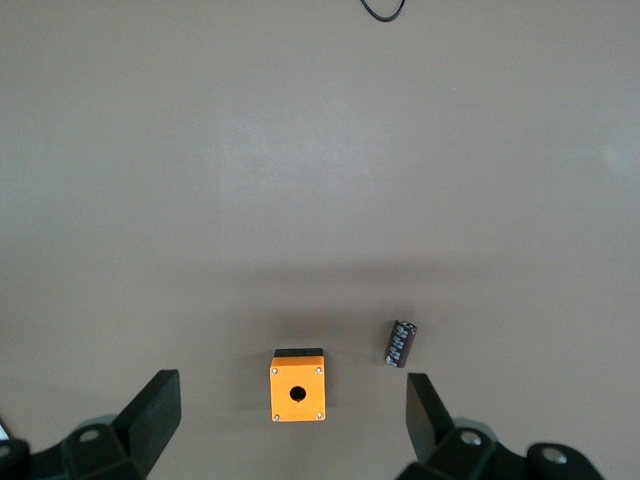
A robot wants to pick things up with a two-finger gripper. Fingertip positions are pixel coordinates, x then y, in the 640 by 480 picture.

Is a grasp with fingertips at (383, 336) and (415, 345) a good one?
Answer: Yes

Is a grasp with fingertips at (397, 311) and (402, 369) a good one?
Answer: Yes

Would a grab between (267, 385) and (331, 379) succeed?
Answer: Yes

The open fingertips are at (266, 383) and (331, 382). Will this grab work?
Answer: Yes

